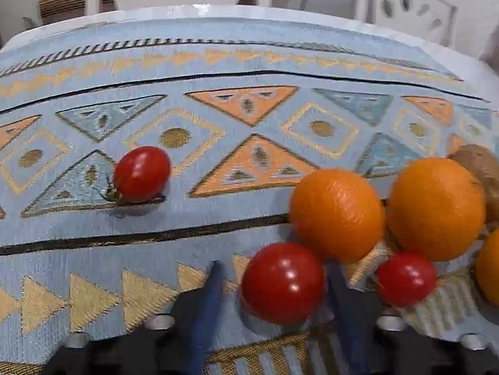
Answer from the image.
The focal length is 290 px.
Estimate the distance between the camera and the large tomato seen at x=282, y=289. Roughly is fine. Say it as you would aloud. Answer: ten centimetres
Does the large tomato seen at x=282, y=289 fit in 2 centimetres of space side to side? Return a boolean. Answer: false
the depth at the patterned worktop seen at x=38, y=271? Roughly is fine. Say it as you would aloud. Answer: ten centimetres
